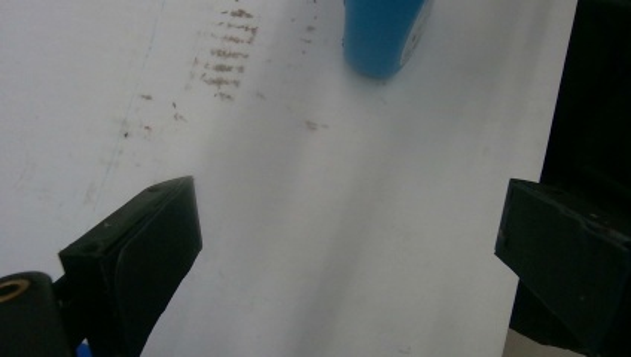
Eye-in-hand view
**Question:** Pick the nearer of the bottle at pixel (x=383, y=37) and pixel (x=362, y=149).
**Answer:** bottle at pixel (x=383, y=37)

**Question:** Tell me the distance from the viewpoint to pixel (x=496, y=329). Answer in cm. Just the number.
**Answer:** 21.1

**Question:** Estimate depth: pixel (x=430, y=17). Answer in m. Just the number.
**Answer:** 0.239

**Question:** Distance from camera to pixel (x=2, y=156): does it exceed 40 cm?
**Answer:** Nope

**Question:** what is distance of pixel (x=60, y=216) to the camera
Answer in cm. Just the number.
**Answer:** 23.2

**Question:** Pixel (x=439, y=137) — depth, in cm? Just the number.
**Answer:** 22.8

